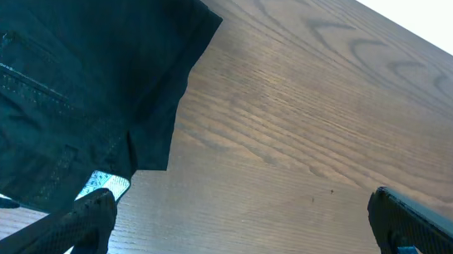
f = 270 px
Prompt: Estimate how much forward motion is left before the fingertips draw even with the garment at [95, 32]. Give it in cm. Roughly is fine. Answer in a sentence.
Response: The garment at [95, 32] lies ahead of the gripper tips, along the gripper axis, by 19 centimeters.

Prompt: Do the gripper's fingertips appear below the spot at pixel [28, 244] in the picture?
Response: No.

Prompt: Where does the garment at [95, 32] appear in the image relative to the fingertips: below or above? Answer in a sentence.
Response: The garment at [95, 32] appears above the fingertips in the image.

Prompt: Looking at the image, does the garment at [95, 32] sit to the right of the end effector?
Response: No.

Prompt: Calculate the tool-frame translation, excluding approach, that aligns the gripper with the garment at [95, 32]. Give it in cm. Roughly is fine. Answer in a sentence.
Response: Aligning the claw with the garment at [95, 32] in the tool frame takes 14 centimeters left and 2 centimeters up.

